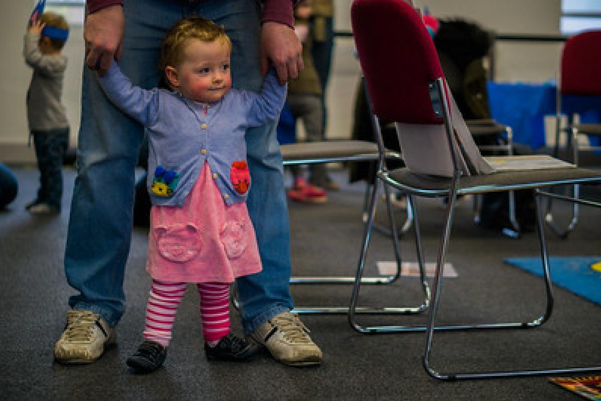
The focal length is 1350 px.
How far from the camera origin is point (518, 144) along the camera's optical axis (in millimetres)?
8276

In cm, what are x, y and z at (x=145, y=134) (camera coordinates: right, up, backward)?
(-36, 15, -314)

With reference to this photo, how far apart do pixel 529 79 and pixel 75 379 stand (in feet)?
30.8

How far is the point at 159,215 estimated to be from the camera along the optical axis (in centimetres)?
265

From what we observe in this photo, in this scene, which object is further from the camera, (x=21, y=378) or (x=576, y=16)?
(x=576, y=16)

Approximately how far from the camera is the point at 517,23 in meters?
11.5

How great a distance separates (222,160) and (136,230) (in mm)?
3172

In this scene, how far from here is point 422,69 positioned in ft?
8.63

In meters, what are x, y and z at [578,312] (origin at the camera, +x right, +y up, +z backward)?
(0.75, -0.30, -3.62)

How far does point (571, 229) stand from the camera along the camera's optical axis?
5.95 metres

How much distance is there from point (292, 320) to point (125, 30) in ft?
2.30

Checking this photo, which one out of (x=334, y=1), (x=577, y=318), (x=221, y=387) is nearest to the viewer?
(x=221, y=387)

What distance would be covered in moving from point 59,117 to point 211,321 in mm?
4138

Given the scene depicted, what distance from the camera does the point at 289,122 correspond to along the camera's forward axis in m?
7.40

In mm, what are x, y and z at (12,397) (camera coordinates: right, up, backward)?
(-505, -346, -2369)

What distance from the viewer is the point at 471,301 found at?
3820 millimetres

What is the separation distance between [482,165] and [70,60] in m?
7.66

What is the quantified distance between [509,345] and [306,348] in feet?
1.95

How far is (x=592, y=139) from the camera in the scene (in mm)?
9771

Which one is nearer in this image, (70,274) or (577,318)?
(70,274)

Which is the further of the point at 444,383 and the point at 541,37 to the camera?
the point at 541,37

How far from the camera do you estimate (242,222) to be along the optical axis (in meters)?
2.71

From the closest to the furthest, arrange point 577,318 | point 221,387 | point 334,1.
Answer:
point 221,387 → point 577,318 → point 334,1
